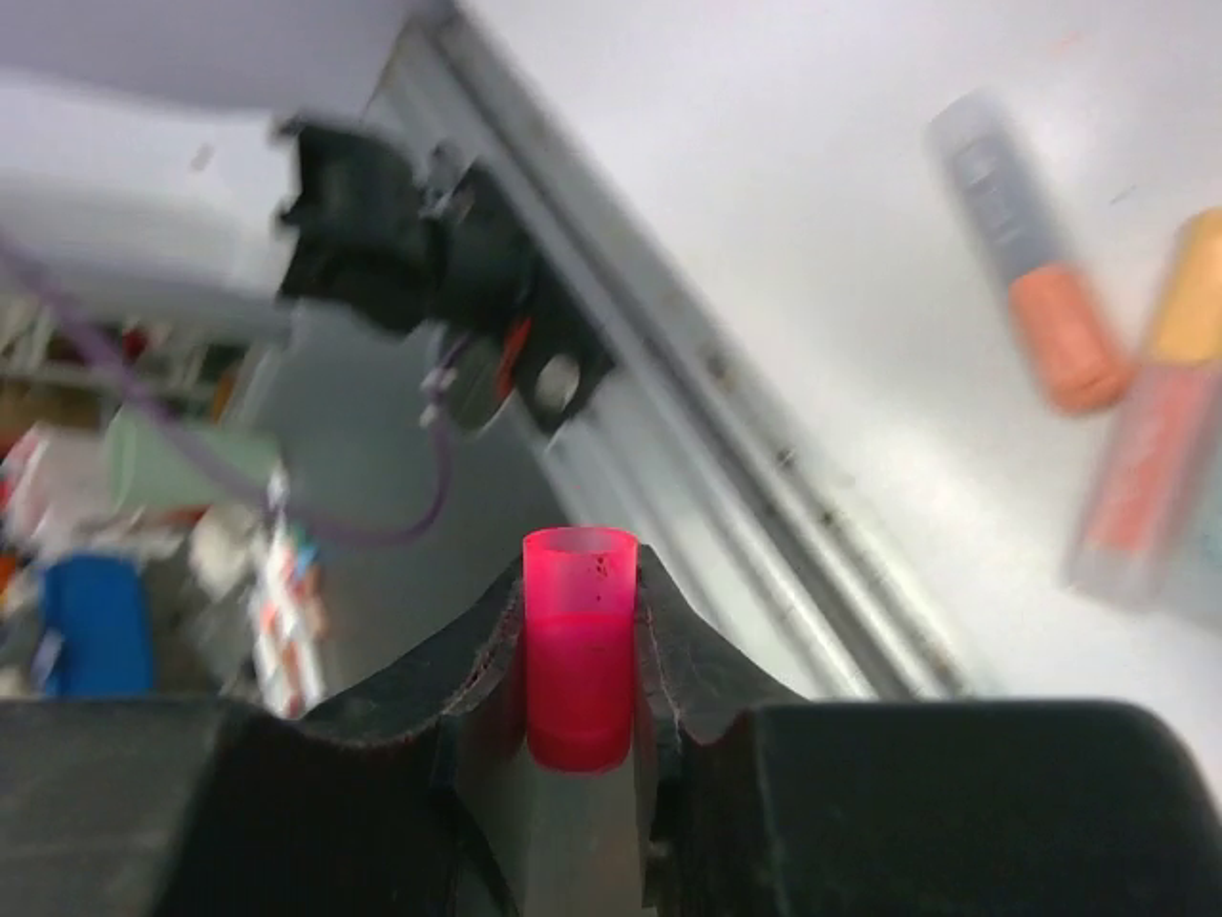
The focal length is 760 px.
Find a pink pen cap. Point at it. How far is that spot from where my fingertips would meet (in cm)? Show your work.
Where the fingertips would meet: at (588, 561), depth ≈ 14.9 cm
Pink pen cap: at (579, 572), depth ≈ 11.4 cm
Ahead = object depth - fingertip depth = 11.4 - 14.9 = -3.5 cm
Right of the fingertips ≈ 0.0 cm
Down from the fingertips ≈ -0.3 cm
Total distance = √(ahead² + right² + down²) = √((-3.5)² + 0.0² + (-0.3)²) = 3.5 cm
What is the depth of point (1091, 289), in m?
0.240
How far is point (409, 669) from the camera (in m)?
0.086
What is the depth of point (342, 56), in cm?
59.5
